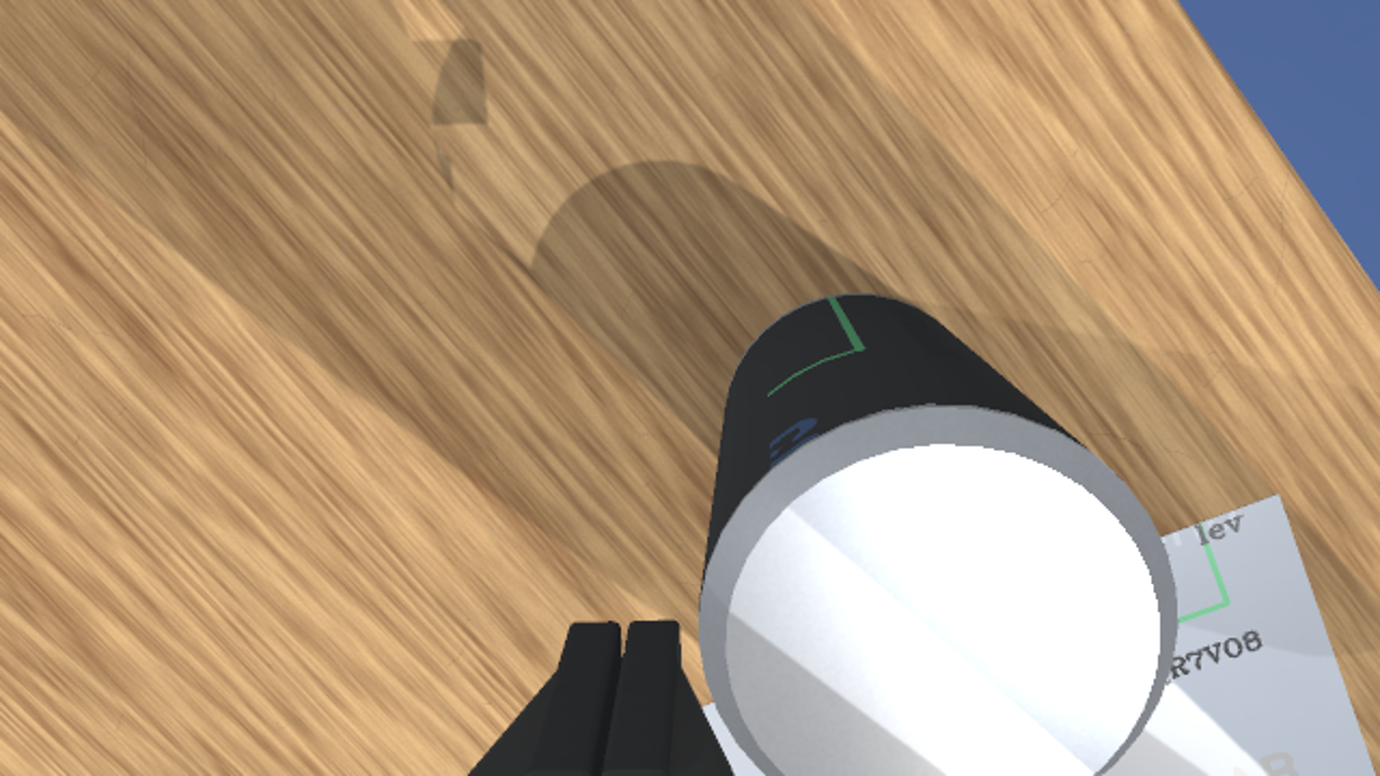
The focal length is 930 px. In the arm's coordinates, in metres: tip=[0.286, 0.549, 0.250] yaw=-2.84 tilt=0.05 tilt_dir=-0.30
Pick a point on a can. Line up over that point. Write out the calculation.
Can: at (921, 563)
Going straight down, the gripper lands at: (709, 356)
Error right in the image ≈ 0.034 m
Error up in the image ≈ -0.004 m
Image right, in the arm's axes = (cos(yaw), sin(yaw)) = (cos(-2.84), sin(-2.84)) = (-0.955, -0.297)
Image up, in the arm's axes = (-sin(yaw), cos(yaw)) = (0.297, -0.955)
Move = error right × image right + error up × image up = 0.034 × (-0.955, -0.297) + (-0.004) × (0.297, -0.955) = (-0.034, -0.006) m
Goal = tip + move = (0.286, 0.549) + (-0.034, -0.006) = (0.252, 0.543) m
Length of the move = √((-0.034)² + (-0.006)²) = 0.035 m
Already lined up (within 0.02 m)? 0.035 ≥ 0.02, so no
